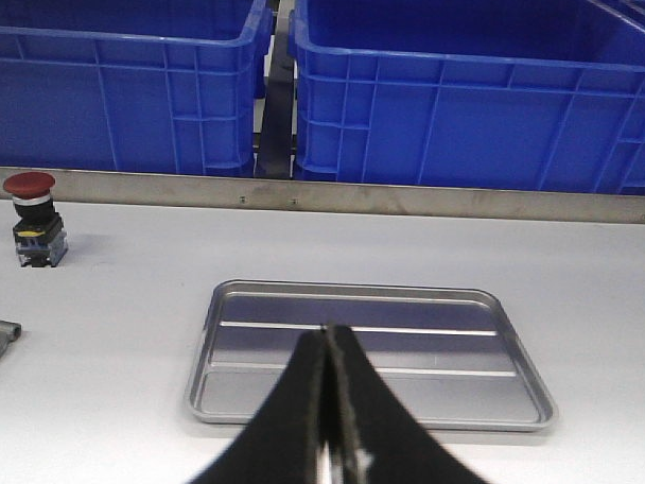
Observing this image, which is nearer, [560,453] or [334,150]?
[560,453]

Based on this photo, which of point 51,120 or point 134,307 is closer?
point 134,307

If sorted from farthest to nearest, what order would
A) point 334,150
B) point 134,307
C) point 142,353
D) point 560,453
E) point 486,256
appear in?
point 334,150
point 486,256
point 134,307
point 142,353
point 560,453

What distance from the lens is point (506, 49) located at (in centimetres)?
80.5

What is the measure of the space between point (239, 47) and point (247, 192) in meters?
0.16

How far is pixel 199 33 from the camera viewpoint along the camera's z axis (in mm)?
774

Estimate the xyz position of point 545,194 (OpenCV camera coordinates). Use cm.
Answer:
(25.0, -5.3, 59.1)

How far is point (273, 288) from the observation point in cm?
44.3

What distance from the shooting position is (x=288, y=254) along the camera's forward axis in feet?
1.66

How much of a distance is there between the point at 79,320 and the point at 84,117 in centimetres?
23.4

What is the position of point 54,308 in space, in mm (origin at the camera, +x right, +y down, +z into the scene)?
(-210, 52, 413)

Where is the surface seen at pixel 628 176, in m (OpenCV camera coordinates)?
(0.340, -0.073, 0.588)

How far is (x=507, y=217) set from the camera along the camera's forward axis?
0.60 metres

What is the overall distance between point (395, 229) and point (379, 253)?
2.14 inches

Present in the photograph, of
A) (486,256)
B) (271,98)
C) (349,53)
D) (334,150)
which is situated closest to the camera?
(349,53)

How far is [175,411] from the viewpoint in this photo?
334mm

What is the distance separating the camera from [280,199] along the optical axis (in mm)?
583

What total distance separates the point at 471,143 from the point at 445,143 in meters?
0.03

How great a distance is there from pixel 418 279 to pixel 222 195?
0.24 meters

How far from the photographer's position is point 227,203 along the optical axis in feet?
1.92

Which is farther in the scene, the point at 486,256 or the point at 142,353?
the point at 486,256

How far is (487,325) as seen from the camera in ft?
1.40

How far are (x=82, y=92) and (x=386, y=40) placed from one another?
465 millimetres
